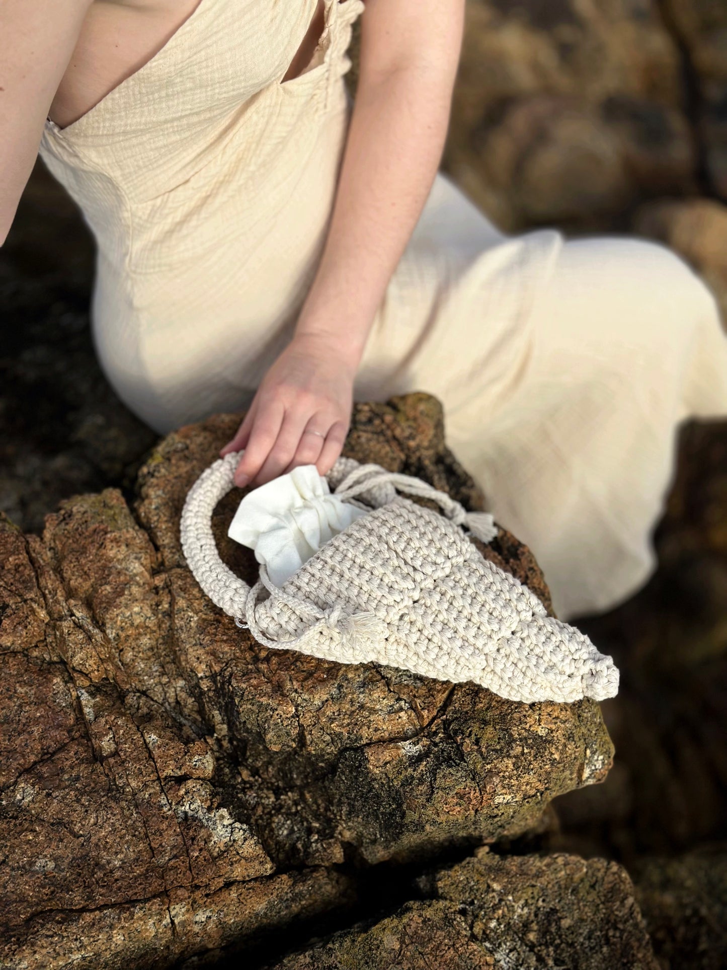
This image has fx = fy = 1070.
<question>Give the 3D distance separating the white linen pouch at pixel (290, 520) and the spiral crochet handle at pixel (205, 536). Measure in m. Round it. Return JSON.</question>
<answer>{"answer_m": 0.07}</answer>
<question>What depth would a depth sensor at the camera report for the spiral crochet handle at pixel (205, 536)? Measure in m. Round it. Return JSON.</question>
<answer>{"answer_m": 0.83}</answer>
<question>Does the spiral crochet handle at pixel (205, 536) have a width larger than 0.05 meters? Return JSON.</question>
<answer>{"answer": false}</answer>
